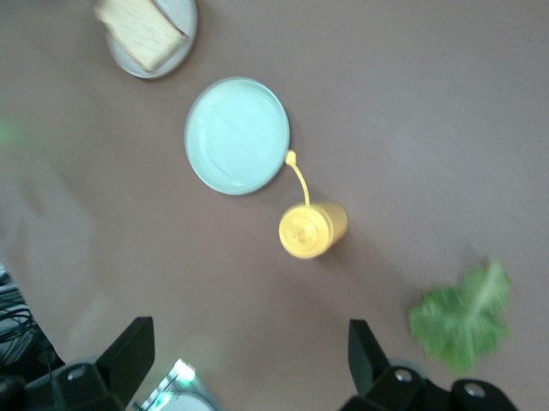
In a straight line, how far is the bottle near (310, 226) from the fingertips, in mm? Answer in a sentence. Answer: The separation between the fingertips and the bottle near (310, 226) measures 232 mm.
What forward advance puts the fingertips level with the lettuce near (463, 318), in mm? Answer in a sentence. Answer: The forward distance from the fingertips along the gripper's axis to the lettuce near (463, 318) is 285 mm.
can u tell if the lettuce near (463, 318) is left or right of gripper
Answer in a sentence. Answer: From the hand's current position, the lettuce near (463, 318) is to the right.
